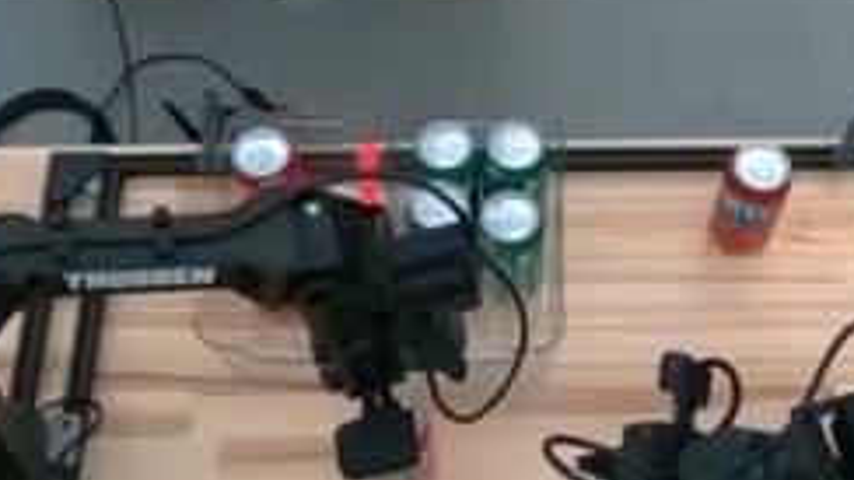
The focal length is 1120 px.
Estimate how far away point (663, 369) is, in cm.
85.2
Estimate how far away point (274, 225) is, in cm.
71.9
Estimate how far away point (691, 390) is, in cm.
85.0
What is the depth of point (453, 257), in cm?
77.9
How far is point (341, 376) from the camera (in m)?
0.852
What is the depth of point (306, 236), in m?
0.720
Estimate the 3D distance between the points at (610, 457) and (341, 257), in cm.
28.8
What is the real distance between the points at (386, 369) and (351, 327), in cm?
6.9
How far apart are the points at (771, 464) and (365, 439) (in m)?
0.302
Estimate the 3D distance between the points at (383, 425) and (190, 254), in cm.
21.2
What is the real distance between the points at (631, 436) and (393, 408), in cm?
18.9
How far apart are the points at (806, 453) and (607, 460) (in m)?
0.190
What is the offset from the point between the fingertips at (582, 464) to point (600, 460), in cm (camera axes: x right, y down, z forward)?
1.3, -0.5, -2.1
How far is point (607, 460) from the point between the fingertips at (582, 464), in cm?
3.3
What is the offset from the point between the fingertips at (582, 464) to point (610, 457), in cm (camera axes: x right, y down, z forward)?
2.0, -0.9, -2.8
